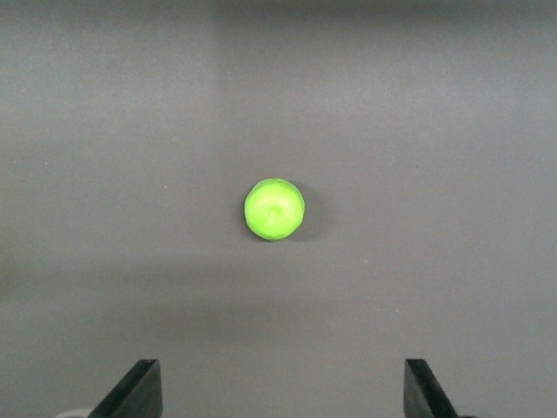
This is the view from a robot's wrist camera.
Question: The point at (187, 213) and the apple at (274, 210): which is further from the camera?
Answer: point at (187, 213)

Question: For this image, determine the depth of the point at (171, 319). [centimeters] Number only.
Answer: 60.6

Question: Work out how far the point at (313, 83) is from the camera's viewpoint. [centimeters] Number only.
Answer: 54.5

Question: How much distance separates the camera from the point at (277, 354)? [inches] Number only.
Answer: 23.8

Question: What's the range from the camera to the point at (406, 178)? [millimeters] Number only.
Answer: 555

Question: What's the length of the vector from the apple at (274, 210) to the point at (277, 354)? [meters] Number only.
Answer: 0.236

